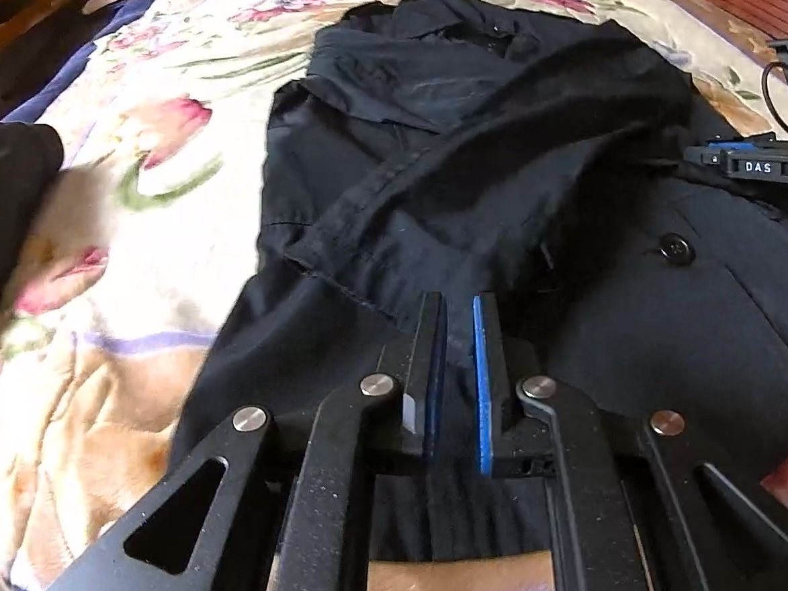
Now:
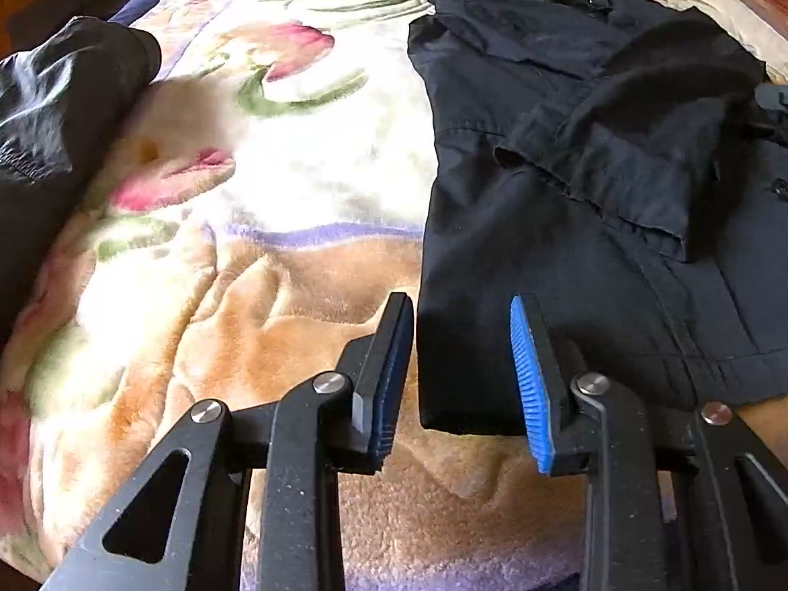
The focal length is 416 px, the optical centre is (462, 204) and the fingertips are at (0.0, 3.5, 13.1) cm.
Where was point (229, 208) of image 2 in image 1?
[91, 314]
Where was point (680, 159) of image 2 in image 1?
[483, 251]
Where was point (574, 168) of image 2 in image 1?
[360, 272]
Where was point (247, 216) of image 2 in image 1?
[101, 323]
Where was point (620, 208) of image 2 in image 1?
[411, 314]
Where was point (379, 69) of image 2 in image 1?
[240, 148]
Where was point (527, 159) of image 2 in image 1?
[308, 267]
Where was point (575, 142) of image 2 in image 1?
[366, 240]
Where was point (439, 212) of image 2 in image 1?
[232, 325]
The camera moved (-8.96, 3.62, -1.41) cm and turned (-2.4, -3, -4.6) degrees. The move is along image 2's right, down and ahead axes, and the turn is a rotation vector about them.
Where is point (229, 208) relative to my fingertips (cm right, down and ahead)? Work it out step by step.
Match in image 1: (91, 314)
Lens distortion: too large to triangulate
Estimated depth: about 18.4 cm
Right of the camera: about -11.6 cm
Down from the camera: about 0.2 cm
Offset = (right, down, depth) - fingertips = (-11.6, 0.2, 18.4) - (0.0, 3.5, 13.1) = (-11.6, -3.3, 5.3) cm
Would closing now pinch that exact spot? no
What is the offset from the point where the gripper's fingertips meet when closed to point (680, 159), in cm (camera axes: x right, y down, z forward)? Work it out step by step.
Match in image 1: (483, 251)
Lens distortion: too large to triangulate
Estimated depth: about 19.1 cm
Right of the camera: about 11.1 cm
Down from the camera: about -2.3 cm
Offset = (right, down, depth) - fingertips = (11.1, -2.3, 19.1) - (0.0, 3.5, 13.1) = (11.1, -5.8, 6.0) cm
Would closing now pinch that exact spot? no
